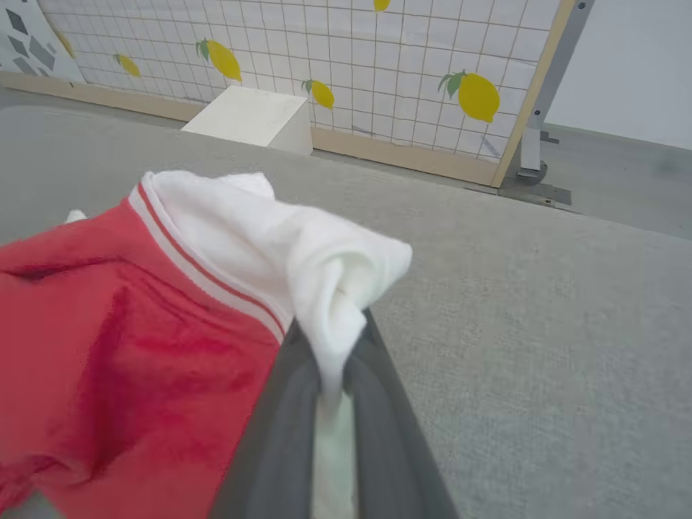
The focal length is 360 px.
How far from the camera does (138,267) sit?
0.164 meters

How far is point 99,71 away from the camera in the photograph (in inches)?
39.87

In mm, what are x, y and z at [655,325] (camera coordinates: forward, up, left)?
(234, -42, -197)

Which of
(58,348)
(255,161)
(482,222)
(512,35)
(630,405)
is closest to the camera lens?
(58,348)

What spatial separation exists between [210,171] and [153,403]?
0.227m

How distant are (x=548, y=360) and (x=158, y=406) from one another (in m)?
0.216

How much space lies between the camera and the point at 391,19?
653 mm

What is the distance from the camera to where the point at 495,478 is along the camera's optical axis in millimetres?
177

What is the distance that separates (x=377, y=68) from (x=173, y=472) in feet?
2.512

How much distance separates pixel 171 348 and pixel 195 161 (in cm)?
24.0

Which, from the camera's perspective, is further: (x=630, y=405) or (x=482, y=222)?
(x=482, y=222)

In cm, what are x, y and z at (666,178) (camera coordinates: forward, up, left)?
(85.4, 18.9, -74.5)

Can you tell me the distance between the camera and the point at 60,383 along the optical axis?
13.8cm

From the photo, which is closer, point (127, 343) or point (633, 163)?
point (127, 343)

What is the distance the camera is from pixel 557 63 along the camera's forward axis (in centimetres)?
75.5

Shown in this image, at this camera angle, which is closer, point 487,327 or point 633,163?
point 487,327

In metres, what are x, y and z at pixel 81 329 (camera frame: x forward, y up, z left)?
(0.148, -0.031, 0.117)

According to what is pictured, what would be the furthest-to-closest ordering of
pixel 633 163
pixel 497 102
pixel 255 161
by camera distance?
pixel 633 163
pixel 497 102
pixel 255 161

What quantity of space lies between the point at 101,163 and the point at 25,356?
0.896 feet

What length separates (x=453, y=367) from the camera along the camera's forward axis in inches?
8.33

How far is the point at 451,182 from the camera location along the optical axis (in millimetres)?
861

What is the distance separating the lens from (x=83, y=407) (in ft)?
0.463

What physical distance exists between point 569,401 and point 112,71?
1311mm
